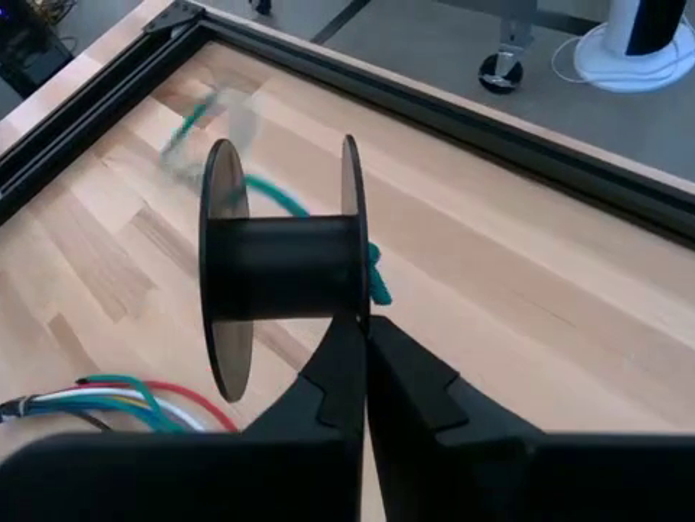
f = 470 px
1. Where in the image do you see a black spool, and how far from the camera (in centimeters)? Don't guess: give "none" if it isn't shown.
(x=287, y=270), 11.4 cm
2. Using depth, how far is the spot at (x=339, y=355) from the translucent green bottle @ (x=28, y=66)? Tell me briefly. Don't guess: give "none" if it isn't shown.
none
